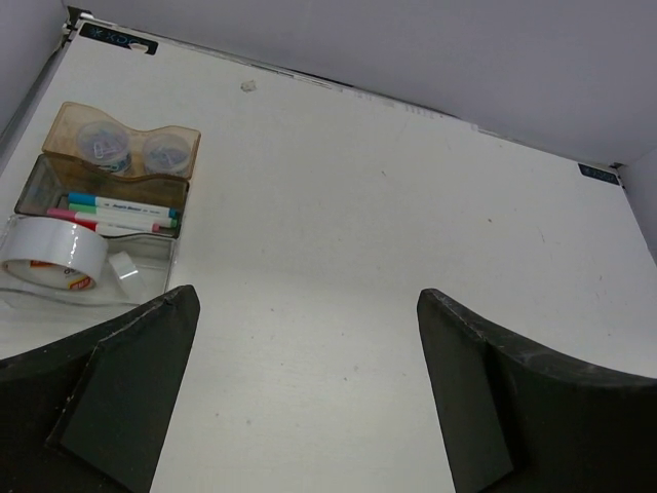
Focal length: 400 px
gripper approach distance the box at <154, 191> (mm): 283
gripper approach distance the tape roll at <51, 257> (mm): 145
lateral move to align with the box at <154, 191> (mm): left: 200
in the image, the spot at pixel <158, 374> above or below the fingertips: below
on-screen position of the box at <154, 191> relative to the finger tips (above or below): above
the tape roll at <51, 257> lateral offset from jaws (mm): left: 244
